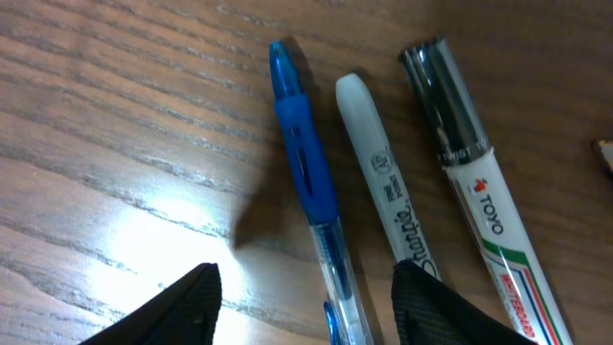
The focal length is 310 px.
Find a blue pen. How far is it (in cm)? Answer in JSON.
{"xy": [292, 105], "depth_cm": 9.4}
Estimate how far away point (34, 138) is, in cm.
10.3
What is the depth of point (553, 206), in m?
0.11
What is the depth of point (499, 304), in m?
0.12
